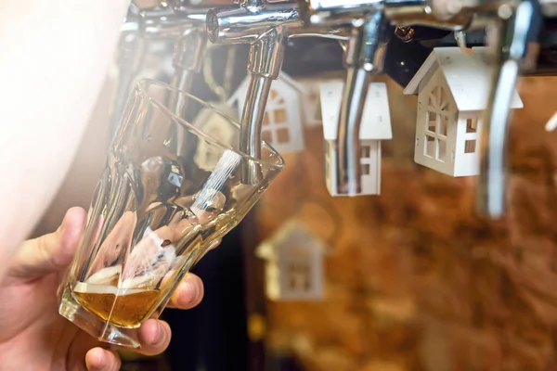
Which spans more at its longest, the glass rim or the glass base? The glass rim
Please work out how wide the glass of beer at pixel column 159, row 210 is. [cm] 7.7 cm
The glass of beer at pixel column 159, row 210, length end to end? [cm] 15.0 cm
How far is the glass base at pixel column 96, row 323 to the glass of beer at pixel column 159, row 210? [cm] 8.0 cm
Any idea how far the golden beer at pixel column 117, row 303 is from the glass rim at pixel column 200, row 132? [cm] 11.5 cm
